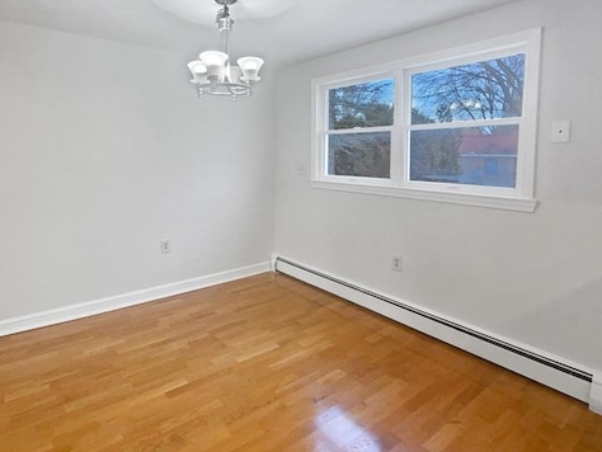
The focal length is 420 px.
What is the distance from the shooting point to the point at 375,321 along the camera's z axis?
351 centimetres

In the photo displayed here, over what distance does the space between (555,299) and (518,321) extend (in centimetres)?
27

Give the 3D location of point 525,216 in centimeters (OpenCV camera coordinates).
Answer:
(137, -5, 274)

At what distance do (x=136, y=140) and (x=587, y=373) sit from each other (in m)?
3.59

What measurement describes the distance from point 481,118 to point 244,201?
2.39 m

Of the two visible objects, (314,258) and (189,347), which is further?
(314,258)

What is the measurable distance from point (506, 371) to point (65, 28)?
388 centimetres

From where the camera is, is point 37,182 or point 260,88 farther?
point 260,88

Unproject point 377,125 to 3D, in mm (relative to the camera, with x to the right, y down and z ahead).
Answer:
(648, -865, 3761)

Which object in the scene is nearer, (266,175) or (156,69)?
(156,69)

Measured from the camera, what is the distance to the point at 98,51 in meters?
3.27

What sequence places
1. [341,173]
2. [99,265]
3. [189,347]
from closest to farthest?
1. [189,347]
2. [99,265]
3. [341,173]

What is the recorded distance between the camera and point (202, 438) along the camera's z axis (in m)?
1.97

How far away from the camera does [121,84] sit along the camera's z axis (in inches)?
135

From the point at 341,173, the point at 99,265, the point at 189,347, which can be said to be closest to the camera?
the point at 189,347

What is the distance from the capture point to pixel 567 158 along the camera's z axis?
255 cm

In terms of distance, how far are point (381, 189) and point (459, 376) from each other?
1588 mm

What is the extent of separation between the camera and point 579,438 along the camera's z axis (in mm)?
2138

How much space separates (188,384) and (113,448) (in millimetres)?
630

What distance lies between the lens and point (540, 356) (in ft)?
8.74

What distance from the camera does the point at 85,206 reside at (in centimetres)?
331

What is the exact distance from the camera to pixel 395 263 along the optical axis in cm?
356

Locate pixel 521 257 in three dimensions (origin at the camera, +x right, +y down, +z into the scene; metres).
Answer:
(1.37, 0.20, 2.77)
